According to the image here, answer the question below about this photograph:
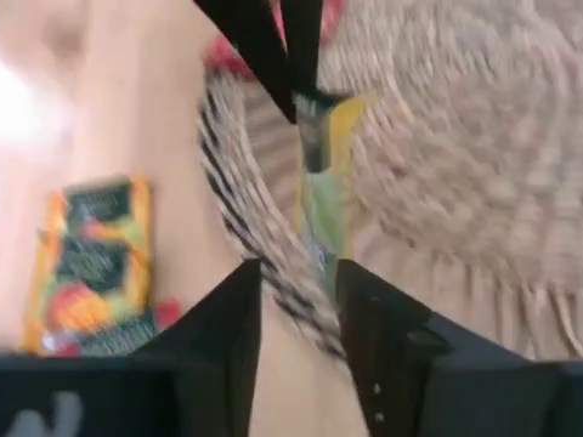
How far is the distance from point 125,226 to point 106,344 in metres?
0.063

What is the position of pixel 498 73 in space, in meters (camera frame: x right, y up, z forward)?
(0.105, 0.074, 0.209)

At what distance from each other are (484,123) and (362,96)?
0.061m

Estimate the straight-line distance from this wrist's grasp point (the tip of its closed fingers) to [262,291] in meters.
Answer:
0.083

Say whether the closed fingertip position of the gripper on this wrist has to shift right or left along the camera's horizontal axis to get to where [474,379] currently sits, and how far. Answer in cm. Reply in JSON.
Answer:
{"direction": "right", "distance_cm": 2.0}

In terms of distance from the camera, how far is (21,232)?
0.230 meters

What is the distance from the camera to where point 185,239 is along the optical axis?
0.209 m

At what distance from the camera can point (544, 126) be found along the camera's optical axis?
194 millimetres

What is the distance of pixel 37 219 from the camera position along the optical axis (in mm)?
232

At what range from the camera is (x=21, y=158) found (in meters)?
0.254

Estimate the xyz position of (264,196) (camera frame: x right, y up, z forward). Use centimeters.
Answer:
(-1.5, 1.2, 20.7)

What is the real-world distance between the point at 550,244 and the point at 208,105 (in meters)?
0.190

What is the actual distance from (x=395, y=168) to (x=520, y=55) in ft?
0.295

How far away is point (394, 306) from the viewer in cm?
7.6

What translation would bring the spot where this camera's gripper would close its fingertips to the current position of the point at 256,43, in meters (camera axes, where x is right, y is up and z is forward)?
(-0.012, 0.073, 0.012)

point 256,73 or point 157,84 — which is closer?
point 256,73

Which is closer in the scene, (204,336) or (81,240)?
(204,336)

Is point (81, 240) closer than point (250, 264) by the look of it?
No

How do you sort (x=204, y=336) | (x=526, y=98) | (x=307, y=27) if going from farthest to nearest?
(x=526, y=98)
(x=307, y=27)
(x=204, y=336)

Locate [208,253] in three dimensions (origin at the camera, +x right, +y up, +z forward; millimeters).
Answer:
(-44, -18, 204)

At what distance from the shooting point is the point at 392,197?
0.194 meters

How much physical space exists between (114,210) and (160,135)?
5.6 cm

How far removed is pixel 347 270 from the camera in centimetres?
9.7

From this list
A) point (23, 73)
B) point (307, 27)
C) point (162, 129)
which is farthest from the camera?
point (23, 73)

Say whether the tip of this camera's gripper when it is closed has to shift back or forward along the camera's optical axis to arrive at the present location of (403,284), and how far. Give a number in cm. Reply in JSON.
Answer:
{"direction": "forward", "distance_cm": 7.0}

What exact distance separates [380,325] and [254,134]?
0.165m

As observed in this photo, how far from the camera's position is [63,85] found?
274 mm
